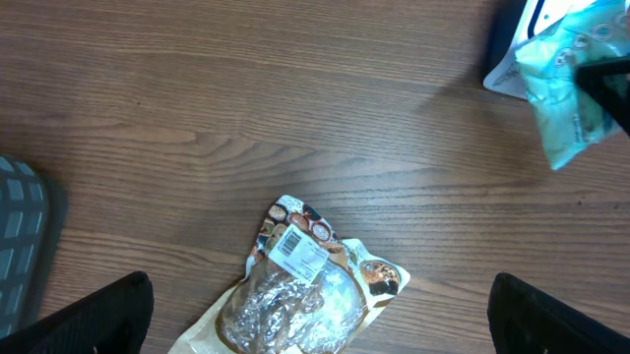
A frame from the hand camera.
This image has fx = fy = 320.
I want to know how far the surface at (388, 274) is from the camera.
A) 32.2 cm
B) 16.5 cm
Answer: A
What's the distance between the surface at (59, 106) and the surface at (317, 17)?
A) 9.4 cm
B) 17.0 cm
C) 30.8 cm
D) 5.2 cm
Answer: C
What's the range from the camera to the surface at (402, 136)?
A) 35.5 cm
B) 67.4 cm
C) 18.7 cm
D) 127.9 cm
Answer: A
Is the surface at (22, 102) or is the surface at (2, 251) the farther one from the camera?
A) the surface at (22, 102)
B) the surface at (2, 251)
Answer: A
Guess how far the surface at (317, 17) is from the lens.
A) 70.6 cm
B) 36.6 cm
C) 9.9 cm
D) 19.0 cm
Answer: B
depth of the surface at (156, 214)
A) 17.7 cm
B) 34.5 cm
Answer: B
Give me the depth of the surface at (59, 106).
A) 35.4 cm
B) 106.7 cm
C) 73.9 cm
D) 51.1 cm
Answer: A
